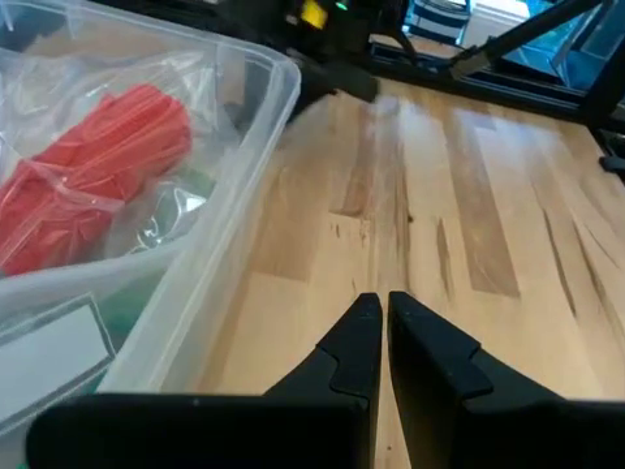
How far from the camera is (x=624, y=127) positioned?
1.946 feet

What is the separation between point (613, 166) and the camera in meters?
0.518

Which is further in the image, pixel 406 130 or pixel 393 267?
pixel 406 130

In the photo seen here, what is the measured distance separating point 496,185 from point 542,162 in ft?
0.333

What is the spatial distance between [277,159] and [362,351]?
1.222 ft

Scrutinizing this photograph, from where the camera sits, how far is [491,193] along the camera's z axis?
17.49 inches

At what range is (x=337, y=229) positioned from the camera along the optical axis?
37.1 cm

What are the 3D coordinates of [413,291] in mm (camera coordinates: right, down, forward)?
(82, 46, 336)

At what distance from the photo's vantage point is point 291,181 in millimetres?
407

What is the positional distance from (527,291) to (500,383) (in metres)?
0.338

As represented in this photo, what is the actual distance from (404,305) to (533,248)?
0.358m

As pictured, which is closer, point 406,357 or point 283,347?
point 406,357

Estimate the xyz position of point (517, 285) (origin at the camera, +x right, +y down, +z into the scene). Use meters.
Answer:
(0.179, 0.045, 0.357)

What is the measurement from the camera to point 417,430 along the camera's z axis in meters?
0.075

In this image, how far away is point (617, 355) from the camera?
321 mm

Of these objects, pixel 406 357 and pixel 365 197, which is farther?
pixel 365 197

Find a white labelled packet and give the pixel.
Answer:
(17, 379)

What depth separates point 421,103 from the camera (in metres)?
0.565
